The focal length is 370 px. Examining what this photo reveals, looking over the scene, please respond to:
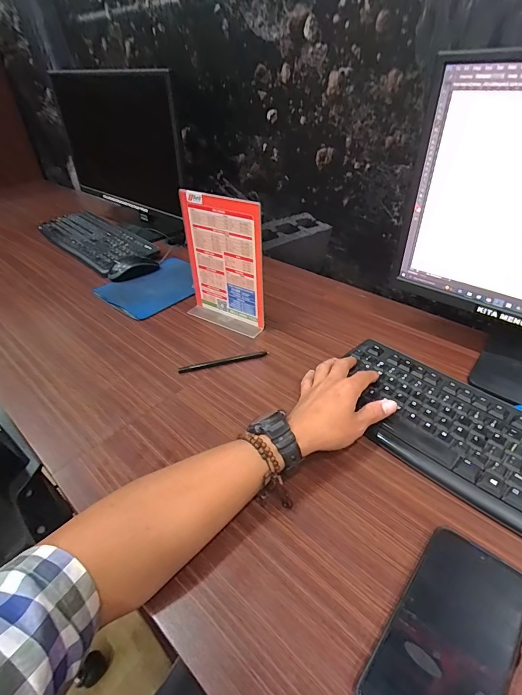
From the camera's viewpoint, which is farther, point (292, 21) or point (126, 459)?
point (292, 21)

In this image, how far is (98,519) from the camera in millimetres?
303

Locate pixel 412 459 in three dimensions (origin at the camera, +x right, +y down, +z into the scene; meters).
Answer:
(0.168, 0.124, 0.407)

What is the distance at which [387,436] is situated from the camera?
42.7 centimetres

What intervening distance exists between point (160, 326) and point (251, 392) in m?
0.242

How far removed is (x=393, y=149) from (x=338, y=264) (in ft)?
0.793

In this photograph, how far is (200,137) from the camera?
3.016ft

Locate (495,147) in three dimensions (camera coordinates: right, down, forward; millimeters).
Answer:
(270, -231, 423)

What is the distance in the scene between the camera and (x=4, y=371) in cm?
68.6

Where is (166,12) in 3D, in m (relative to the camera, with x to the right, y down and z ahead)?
(-0.205, -0.726, 0.797)

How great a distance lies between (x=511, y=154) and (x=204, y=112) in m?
0.702

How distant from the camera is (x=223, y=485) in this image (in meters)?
0.336

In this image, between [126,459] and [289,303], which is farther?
[289,303]

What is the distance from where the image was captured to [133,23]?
2.935 ft

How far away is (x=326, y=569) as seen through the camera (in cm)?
33.2

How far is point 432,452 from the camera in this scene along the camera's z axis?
405mm

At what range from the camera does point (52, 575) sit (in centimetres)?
27.1

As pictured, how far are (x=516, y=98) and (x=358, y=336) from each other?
356mm

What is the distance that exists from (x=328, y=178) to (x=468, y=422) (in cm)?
50.9

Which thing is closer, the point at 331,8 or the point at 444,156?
the point at 444,156

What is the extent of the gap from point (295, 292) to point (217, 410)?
0.986 ft

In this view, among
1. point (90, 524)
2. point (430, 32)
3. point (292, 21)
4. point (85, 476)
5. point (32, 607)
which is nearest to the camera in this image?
point (32, 607)

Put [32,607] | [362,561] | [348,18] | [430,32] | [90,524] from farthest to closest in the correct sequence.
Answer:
[348,18], [430,32], [362,561], [90,524], [32,607]
